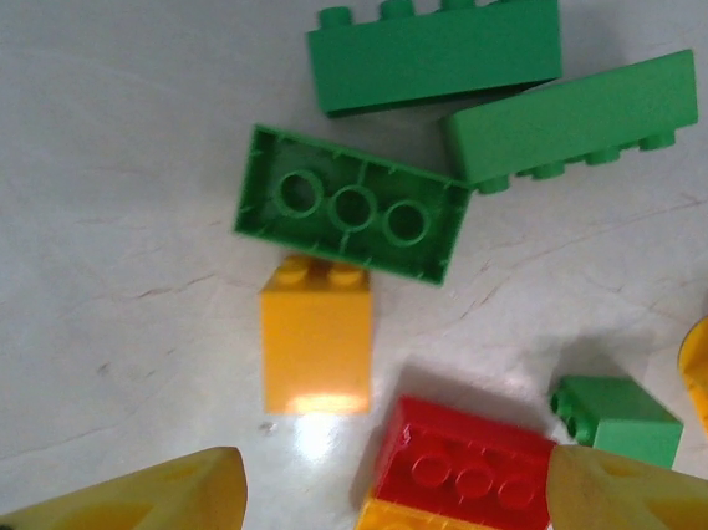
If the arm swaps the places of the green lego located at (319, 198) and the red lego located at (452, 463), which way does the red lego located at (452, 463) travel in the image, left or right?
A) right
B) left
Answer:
B) left
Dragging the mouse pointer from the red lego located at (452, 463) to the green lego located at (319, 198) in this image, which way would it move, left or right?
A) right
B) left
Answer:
B) left
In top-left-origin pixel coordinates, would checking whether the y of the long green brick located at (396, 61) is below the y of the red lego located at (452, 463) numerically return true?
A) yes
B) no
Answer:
A) yes
